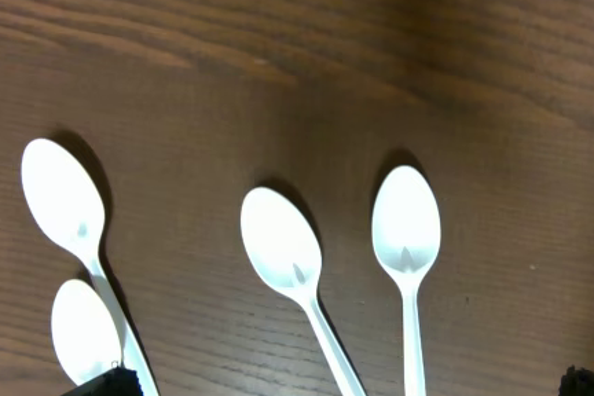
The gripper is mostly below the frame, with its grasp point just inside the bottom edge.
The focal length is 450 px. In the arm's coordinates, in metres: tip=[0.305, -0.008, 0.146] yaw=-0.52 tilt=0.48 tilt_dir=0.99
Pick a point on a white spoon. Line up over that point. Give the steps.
White spoon: pixel (62, 195)
Spot straight below the gripper: (335, 303)
Gap right in the image ≈ -0.148 m
Gap up in the image ≈ 0.058 m
Image right, in the arm's axes = (cos(yaw), sin(yaw)) = (cos(-0.52), sin(-0.52)) = (0.868, -0.497)
Image up, in the arm's axes = (-sin(yaw), cos(yaw)) = (0.497, 0.868)
Move = gap right · image right + gap up · image up = -0.148 · (0.868, -0.497) + 0.058 · (0.497, 0.868) = (-0.100, 0.124) m
Target = tip + move = (0.305, -0.008) + (-0.100, 0.124) = (0.205, 0.116) m
Length of the move = √((-0.100)² + 0.124²) = 0.159 m
Lined up before the move (within 0.02 m)? 0.159 ≥ 0.02, so no
